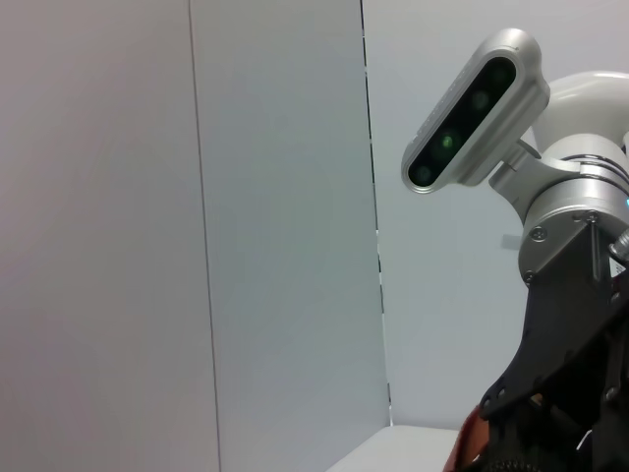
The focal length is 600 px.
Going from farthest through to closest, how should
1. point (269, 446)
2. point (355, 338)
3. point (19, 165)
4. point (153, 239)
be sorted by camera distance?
point (355, 338) > point (269, 446) > point (153, 239) > point (19, 165)

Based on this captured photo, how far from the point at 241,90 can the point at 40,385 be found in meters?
0.380

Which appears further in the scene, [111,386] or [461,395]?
[461,395]

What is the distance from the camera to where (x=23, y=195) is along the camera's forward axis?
0.455 metres

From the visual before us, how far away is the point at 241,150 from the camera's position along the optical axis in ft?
2.224

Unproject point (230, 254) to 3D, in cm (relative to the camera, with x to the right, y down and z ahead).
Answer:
(-8.5, 1.7, 65.4)

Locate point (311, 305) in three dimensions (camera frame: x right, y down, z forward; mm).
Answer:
(4, 88, 782)

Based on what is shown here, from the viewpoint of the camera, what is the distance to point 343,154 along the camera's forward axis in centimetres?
87.1

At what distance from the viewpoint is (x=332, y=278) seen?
830 mm

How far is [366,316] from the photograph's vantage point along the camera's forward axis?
2.977 ft

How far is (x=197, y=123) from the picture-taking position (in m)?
0.621

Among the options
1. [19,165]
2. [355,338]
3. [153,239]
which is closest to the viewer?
[19,165]

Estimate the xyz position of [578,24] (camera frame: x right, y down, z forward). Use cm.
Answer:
(35.5, -28.2, 79.4)

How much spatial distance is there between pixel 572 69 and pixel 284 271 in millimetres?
466

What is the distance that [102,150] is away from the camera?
51.8 centimetres

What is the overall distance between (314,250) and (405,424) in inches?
13.39

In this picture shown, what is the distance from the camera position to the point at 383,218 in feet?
3.069

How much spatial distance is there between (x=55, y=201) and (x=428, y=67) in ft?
1.960

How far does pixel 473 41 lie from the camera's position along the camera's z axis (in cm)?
85.5

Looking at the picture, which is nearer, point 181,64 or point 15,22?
point 15,22

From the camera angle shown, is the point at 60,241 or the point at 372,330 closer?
the point at 60,241

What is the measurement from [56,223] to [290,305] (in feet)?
1.095

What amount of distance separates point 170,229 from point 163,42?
18.2 cm
